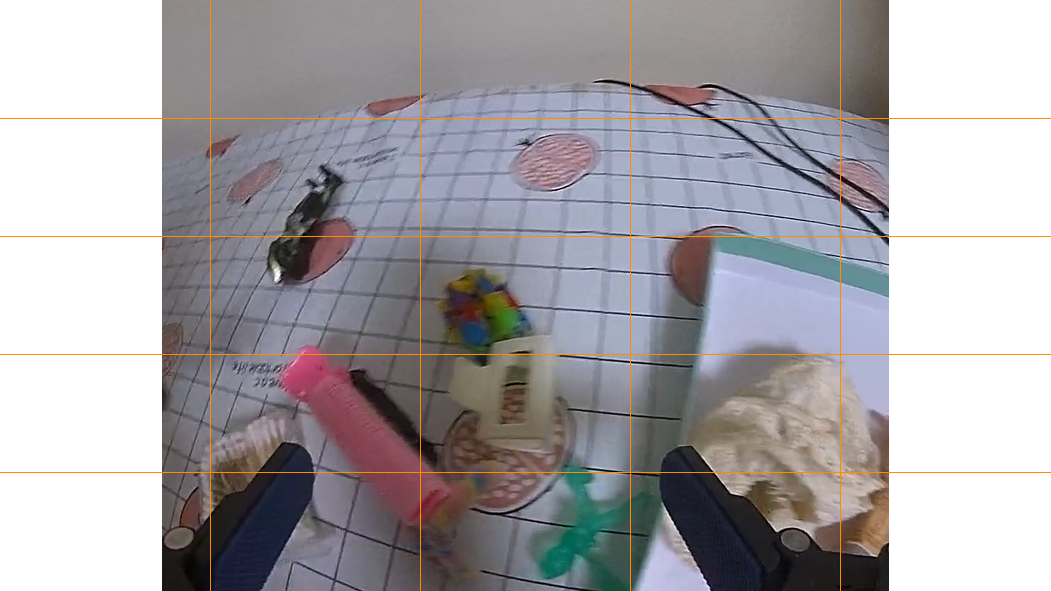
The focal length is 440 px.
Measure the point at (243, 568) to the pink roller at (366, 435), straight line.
10.9 cm
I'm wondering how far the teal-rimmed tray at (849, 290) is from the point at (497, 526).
24.3 cm
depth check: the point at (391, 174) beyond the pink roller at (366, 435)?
Yes
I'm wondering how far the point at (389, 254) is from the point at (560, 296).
12.7 cm
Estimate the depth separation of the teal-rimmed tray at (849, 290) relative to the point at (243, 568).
15.4 cm
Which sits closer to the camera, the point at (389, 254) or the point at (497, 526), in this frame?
The point at (497, 526)
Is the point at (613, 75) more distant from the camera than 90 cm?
No
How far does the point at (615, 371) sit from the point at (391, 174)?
25.0 cm
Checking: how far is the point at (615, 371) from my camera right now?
22.4 cm
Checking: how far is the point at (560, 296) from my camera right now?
25.5 cm
